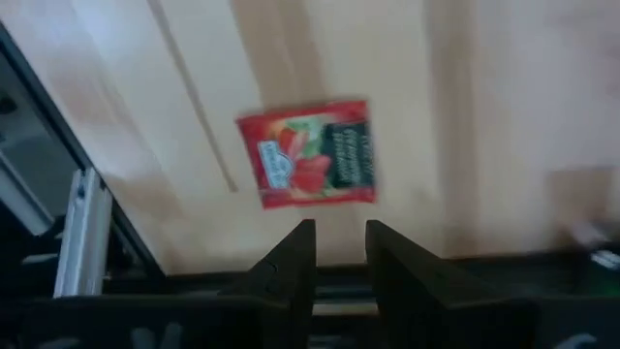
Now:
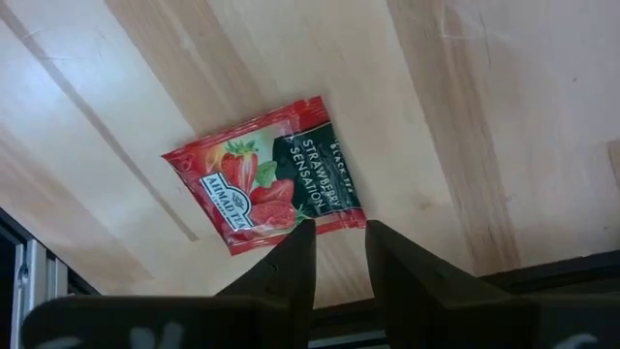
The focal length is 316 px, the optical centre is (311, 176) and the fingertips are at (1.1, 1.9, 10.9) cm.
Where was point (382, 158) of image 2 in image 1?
[398, 153]
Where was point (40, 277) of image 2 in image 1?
[92, 201]
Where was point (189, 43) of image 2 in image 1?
[280, 33]
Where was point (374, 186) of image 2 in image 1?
[387, 174]
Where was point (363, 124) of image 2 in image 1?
[390, 127]
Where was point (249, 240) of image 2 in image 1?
[281, 198]
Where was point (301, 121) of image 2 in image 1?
[347, 115]
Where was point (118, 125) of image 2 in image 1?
[204, 86]
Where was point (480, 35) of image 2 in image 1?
[482, 81]
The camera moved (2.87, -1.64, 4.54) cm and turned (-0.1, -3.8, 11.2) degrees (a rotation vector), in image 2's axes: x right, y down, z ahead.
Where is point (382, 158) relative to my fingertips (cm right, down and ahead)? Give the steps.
In image 1: (398, 153)
Lens distortion: small
Corrected for the turn = (398, 153) rotated by (0.1, 3.8, -11.2) degrees = (415, 133)
Disparity in x = 415 − 382 = 33 px
Pixels from centre = 415 − 311 = 104 px
Depth = (focal length × move right − pixels from centre × move ahead) / disparity = (316 × 2.87 − 104 × 4.54) / 33 = (906.92 − 472.16) / 33 = 434.76 / 33 = 13.2 cm
Right of the camera = (x − centre x) × depth / focal length = (382 − 311) × 13.2 / 316 = 3.0 cm
Down from the camera = (y − centre y) × depth / focal length = (158 − 176) × 13.2 / 316 = -0.8 cm
From the fingertips = (right, down, depth) − fingertips = (3.0, -0.8, 13.2) − (1.1, 1.9, 10.9) = (1.9, -2.7, 2.3) cm
If I closed now, would that point be between the fingertips? no
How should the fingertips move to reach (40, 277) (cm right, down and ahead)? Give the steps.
In image 1: (92, 201)
Lens distortion: small
Corrected for the turn = (92, 201) rotated by (0.1, 3.8, -11.2) degrees = (130, 238)
Disparity in x = 130 − 40 = 90 px
Pixels from centre = 130 − 311 = -181 px
Depth = (focal length × move right − pixels from centre × move ahead) / disparity = (316 × 2.87 − (-181) × 4.54) / 90 = (906.92 − (-821.74)) / 90 = 1728.66 / 90 = 19.2 cm
Right of the camera ≈ -16.7 cm
Down from the camera ≈ 6.2 cm
From the fingertips = (right, down, depth) − fingertips = (-16.7, 6.2, 19.2) − (1.1, 1.9, 10.9) = (-17.8, 4.3, 8.3) cm
If I closed now, would that point be between the fingertips? no
